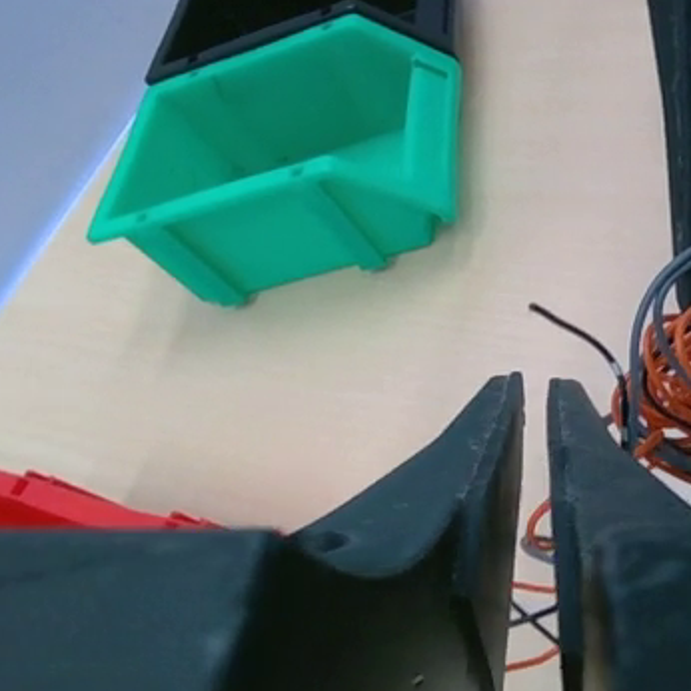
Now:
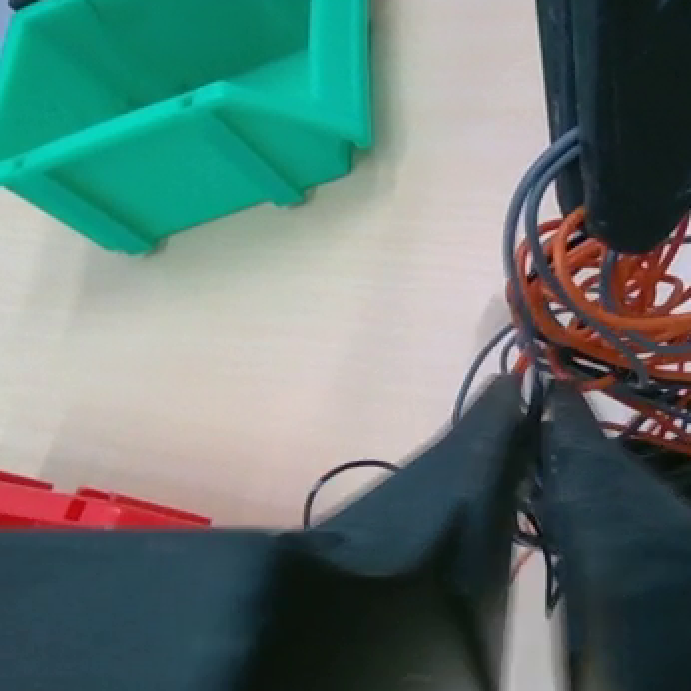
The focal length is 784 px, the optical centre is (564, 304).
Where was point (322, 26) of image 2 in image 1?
[418, 112]
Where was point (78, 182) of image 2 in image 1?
[190, 238]
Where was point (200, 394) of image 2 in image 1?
[277, 439]
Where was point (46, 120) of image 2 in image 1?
[165, 182]
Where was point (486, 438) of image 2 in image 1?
on the gripper
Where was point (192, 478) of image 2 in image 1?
[263, 517]
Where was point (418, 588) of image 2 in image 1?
on the gripper
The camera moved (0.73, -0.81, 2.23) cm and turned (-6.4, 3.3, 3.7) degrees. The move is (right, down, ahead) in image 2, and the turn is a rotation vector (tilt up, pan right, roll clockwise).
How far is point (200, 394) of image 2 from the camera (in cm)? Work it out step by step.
In image 1: (277, 439)
Lens distortion: small
Without the rotation = (277, 439) rotated by (6.4, -3.3, -3.7) degrees = (236, 372)
Disparity in x = 236 − 200 = 36 px
Pixels from centre = 236 − 564 = -328 px
Depth = (focal length × move right − pixels from centre × move ahead) ÷ disparity = (784 × 0.73 − (-328) × 2.23) ÷ 36 = (572.32 − (-731.44)) ÷ 36 = 1303.76 ÷ 36 = 36.2 cm
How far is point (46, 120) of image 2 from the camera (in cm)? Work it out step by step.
In image 1: (165, 182)
Lens distortion: too large to triangulate
Estimated depth ≈ 39.4 cm
